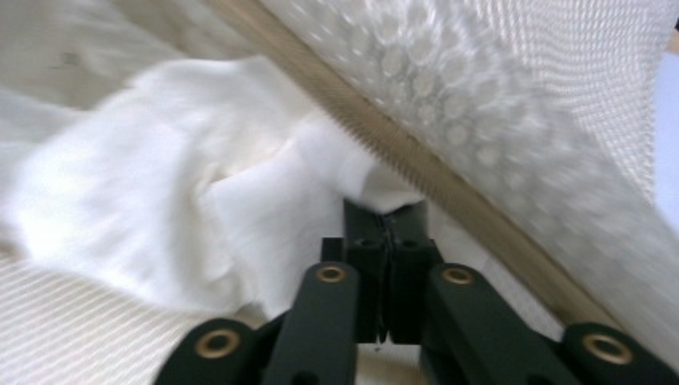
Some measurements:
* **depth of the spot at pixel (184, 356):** 2 in
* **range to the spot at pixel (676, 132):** 8 in
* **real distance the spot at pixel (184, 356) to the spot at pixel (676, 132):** 10 in
